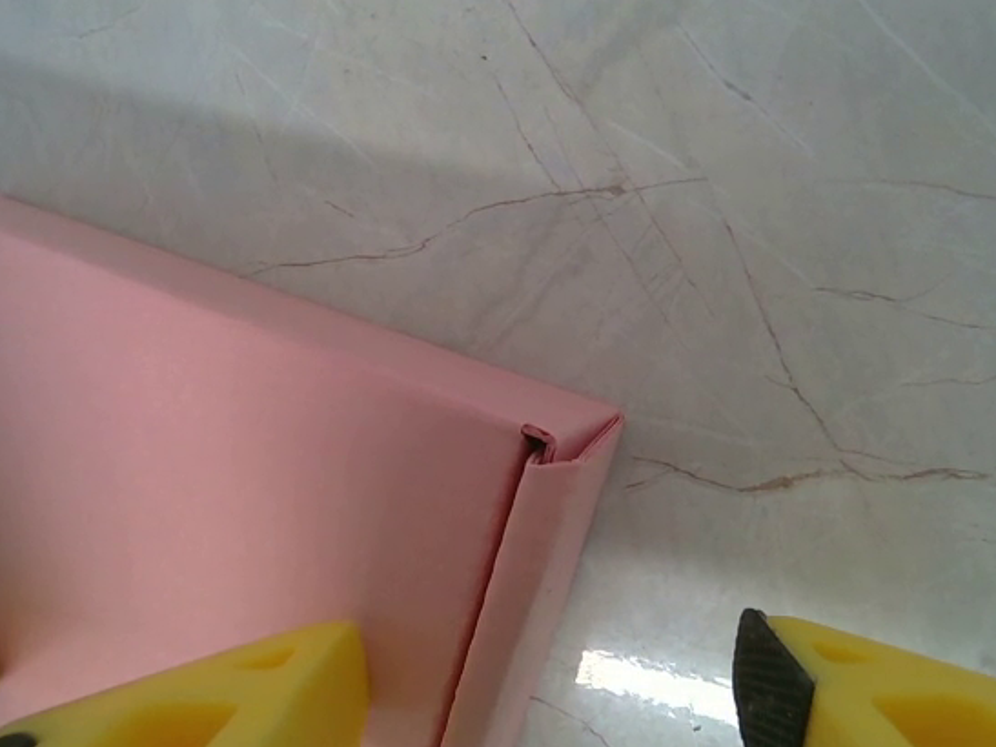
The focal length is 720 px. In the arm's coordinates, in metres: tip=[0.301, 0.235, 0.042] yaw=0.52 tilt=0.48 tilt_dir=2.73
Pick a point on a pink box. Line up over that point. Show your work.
Pink box: at (215, 463)
Spot straight below the gripper: (607, 572)
Offset right in the picture ≈ -0.046 m
Offset up in the picture ≈ 0.024 m
Picture right, in the arm's axes = (cos(yaw), sin(yaw)) = (cos(0.52), sin(0.52)) = (0.868, 0.497)
Picture up, in the arm's axes = (-sin(yaw), cos(yaw)) = (-0.497, 0.868)
Move = offset right × picture right + offset up × picture up = -0.046 × (0.868, 0.497) + 0.024 × (-0.497, 0.868) = (-0.052, -0.002) m
Target = tip + move = (0.301, 0.235) + (-0.052, -0.002) = (0.249, 0.233) m
Length of the move = √((-0.052)² + (-0.002)²) = 0.052 m
Already lined up (within 0.02 m)? 0.052 ≥ 0.02, so no
